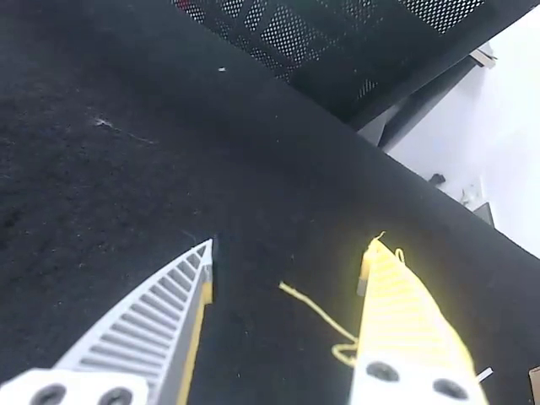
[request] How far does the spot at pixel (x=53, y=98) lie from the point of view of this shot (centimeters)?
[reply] 23.8 cm
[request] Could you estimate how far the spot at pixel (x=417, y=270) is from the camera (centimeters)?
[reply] 31.3 cm
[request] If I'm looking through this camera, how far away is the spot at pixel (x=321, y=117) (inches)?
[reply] 15.4 in
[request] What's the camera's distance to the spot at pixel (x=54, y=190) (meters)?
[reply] 0.203 m
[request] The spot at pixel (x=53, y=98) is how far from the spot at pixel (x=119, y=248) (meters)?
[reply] 0.109 m
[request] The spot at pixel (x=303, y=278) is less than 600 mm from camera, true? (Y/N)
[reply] Y
